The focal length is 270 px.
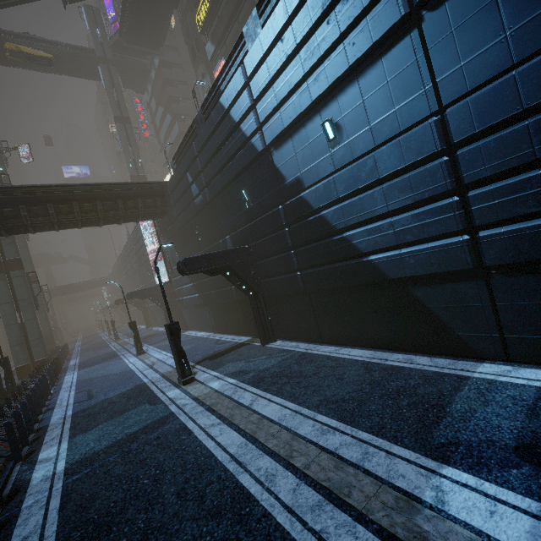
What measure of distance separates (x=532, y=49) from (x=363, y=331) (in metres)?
7.71

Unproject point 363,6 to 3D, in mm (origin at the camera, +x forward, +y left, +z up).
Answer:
(6816, -2354, 6657)

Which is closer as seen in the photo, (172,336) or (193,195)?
(172,336)

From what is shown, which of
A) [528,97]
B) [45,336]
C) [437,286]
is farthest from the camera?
[45,336]

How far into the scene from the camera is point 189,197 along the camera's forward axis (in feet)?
58.8

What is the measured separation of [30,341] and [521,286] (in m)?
31.6

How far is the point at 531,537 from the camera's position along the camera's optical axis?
9.64 ft

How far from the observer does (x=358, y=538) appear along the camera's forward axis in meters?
3.40

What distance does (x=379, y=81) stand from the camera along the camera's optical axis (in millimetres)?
7113

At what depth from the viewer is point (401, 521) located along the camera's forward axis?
3430mm

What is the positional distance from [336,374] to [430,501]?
14.4 feet

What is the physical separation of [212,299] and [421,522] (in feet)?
54.0

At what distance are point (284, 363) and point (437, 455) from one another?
246 inches

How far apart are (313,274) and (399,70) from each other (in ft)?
21.2

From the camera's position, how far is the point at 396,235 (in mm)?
7445

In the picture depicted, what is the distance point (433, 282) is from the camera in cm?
717

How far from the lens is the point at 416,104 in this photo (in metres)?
6.57

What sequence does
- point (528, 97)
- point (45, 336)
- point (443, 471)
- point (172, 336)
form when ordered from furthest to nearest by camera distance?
point (45, 336)
point (172, 336)
point (528, 97)
point (443, 471)

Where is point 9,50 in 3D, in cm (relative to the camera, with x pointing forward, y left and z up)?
(3091, 2980, 2516)

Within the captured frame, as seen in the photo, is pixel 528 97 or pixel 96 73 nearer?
pixel 528 97

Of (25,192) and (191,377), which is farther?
(25,192)

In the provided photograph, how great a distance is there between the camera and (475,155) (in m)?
5.73

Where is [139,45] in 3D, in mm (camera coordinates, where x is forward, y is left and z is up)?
(37500, 18223, 31230)
